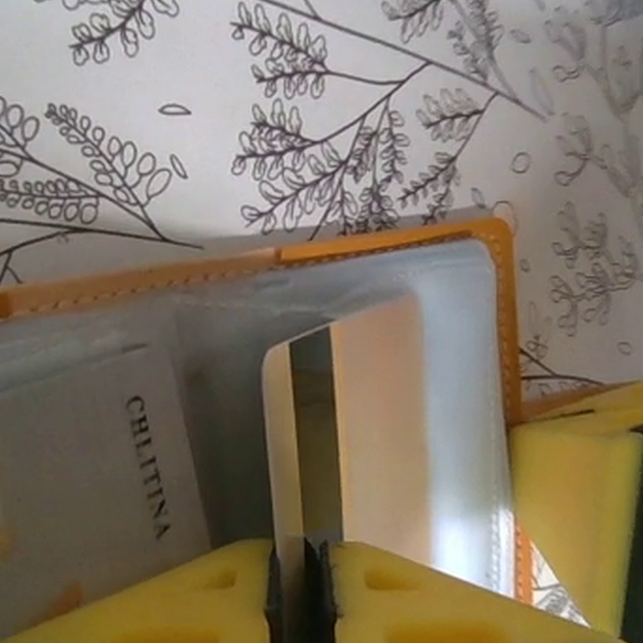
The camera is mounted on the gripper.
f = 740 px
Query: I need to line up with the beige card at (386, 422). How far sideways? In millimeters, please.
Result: Right 14 millimeters.
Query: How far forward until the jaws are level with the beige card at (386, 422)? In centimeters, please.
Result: 3.2 centimeters.
